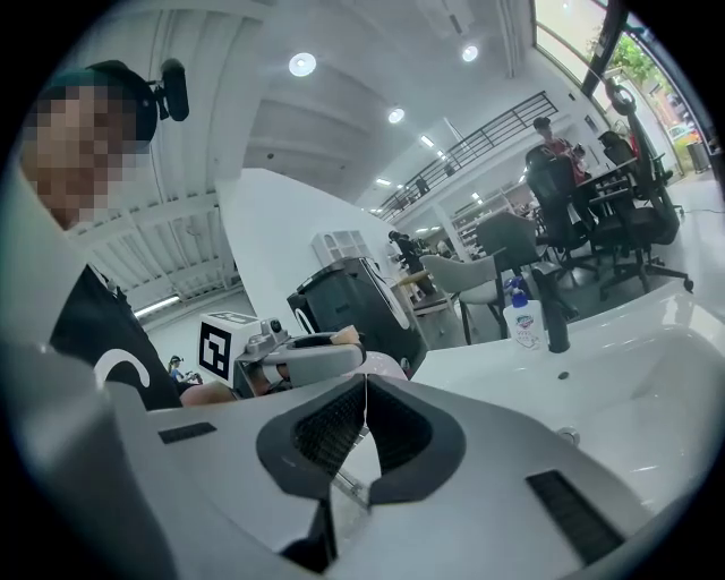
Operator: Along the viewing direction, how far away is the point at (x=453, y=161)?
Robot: About 14.5 ft
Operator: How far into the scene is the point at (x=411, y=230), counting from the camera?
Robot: About 20.7 ft
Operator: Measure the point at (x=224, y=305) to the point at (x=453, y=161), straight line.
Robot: About 25.2 ft
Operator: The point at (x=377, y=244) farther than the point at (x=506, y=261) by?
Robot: About 10.7 ft
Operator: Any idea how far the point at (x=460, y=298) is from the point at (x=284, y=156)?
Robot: About 19.4 ft
